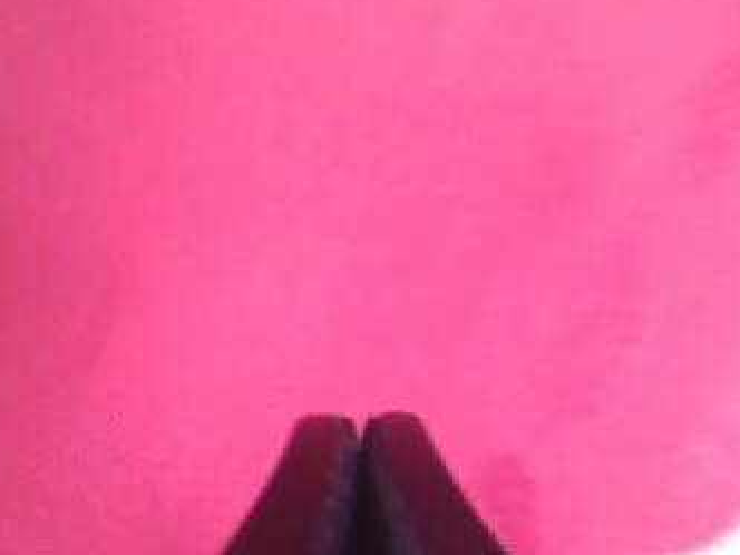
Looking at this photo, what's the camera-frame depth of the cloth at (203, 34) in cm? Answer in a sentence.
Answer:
The cloth at (203, 34) is at a depth of 16.0cm.
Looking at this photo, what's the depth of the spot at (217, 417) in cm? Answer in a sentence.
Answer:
The spot at (217, 417) is at a depth of 17.2cm.
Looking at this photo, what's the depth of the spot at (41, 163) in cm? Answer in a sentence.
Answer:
The spot at (41, 163) is at a depth of 16.3cm.
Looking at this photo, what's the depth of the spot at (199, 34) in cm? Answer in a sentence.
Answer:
The spot at (199, 34) is at a depth of 16.0cm.
